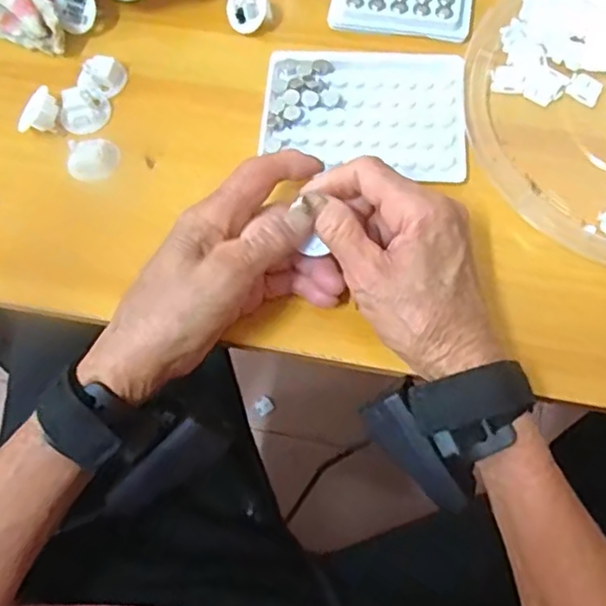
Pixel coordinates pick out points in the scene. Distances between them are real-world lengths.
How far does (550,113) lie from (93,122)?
295 mm

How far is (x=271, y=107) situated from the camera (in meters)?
0.40

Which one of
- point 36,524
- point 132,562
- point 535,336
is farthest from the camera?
point 132,562

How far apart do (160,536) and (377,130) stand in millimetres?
284

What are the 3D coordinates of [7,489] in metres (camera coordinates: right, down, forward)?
(-0.131, 0.082, 0.302)

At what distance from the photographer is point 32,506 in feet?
1.00

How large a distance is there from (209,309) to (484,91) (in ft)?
0.74

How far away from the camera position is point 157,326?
29.9 cm

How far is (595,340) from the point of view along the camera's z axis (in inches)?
13.40

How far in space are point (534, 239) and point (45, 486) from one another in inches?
11.25

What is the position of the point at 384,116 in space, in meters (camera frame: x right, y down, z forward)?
(0.053, -0.121, 0.394)

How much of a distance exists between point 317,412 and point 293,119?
44.7 cm

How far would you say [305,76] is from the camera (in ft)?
1.31

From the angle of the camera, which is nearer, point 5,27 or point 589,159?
point 589,159

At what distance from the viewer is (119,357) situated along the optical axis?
30.4 centimetres

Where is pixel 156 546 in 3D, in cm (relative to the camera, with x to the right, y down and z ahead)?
(-8.7, 14.4, 40.2)

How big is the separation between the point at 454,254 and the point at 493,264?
0.07 meters

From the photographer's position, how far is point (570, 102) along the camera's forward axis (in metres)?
0.38

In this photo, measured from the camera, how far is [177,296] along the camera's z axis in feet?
0.99

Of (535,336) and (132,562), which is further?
(132,562)

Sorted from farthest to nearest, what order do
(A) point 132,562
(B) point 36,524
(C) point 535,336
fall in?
(A) point 132,562 > (C) point 535,336 > (B) point 36,524

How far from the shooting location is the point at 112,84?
0.42m

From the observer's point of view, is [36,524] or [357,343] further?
[357,343]
